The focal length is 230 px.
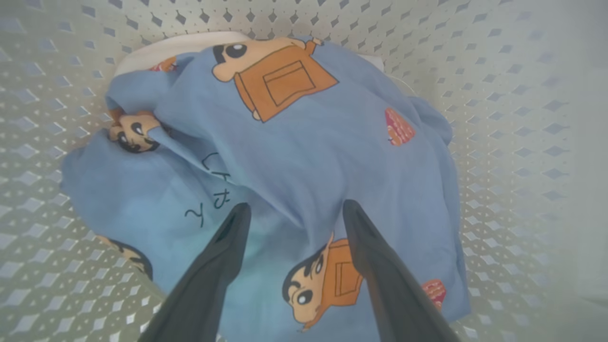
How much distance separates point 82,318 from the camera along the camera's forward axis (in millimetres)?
117

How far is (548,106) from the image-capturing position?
10.9 cm

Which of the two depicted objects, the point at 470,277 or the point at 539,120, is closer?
the point at 539,120

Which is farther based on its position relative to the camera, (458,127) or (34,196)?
(458,127)

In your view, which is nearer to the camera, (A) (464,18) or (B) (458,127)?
(A) (464,18)

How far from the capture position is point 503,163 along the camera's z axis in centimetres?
13.5

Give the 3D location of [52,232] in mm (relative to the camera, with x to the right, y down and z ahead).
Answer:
(-123, 32, 112)

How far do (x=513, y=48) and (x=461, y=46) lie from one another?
2.3 centimetres

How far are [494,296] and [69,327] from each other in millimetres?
231

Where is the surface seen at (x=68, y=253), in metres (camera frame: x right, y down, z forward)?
(-0.120, 0.045, 0.118)

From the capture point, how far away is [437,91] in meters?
0.152

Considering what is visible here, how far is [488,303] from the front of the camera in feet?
0.459

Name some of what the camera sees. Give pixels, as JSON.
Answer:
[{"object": "clothes", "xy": [294, 156]}]

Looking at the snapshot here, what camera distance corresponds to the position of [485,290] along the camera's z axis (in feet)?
0.468

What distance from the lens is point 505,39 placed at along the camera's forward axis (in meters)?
0.108

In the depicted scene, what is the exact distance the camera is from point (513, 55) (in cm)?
11.1

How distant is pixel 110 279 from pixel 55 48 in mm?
123

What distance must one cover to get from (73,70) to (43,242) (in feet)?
0.269
